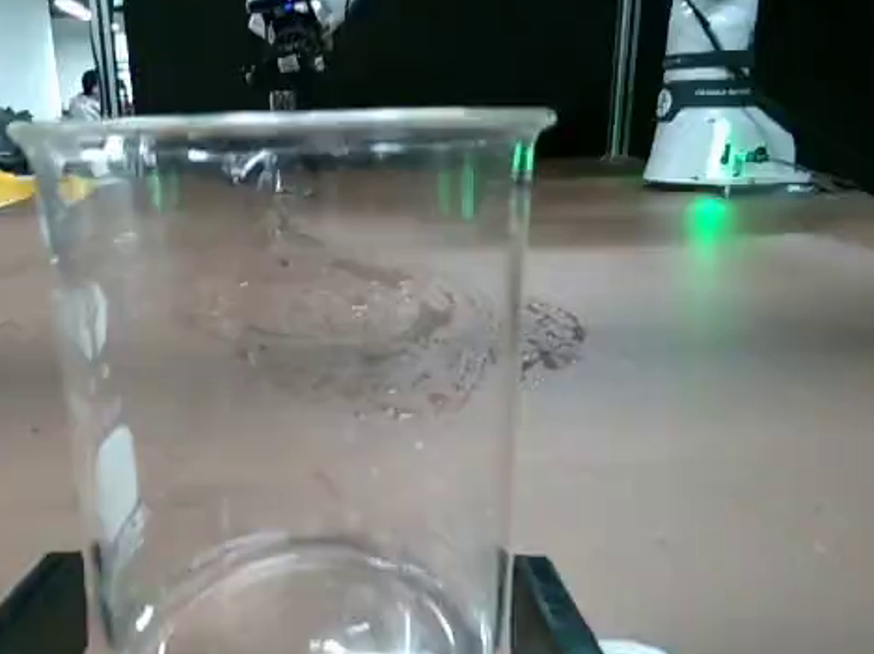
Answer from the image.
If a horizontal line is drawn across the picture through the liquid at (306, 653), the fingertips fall above it.
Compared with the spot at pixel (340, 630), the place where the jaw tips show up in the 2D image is higher.
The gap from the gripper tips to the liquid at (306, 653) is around 1.8 centimetres.
